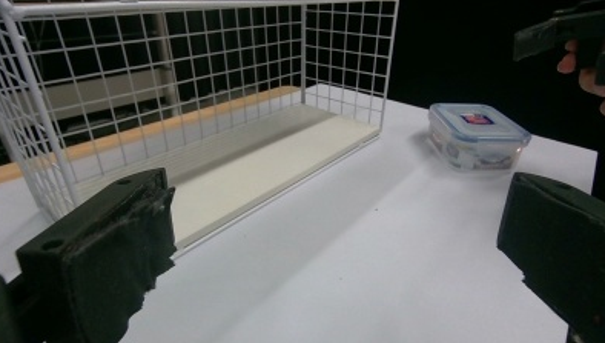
Prompt: I want to know how far the box near (476, 133) is from the camera.
Response: approx. 39.2 centimeters

Prompt: How long would a straight line from the box near (476, 133) to the spot at (510, 285) be?
Response: approx. 19.4 centimeters

Prompt: Let me know the depth of the spot at (252, 117).
Response: approx. 54.0 centimeters

Prompt: What is the distance between the camera and the spot at (263, 246)?
Response: approx. 29.2 centimeters

Prompt: How far is the spot at (108, 162) from where the picture was taken?
Response: approx. 38.4 centimeters

Prompt: Is the spot at (510, 285) less than 60 centimeters from the camera? (yes/no)
Response: yes

Prompt: Which sits in front relative to the camera, the spot at (83, 176) or the spot at (188, 126)?
Response: the spot at (83, 176)

Prompt: Quick one: depth of the spot at (363, 246)?
Response: approx. 29.5 centimeters

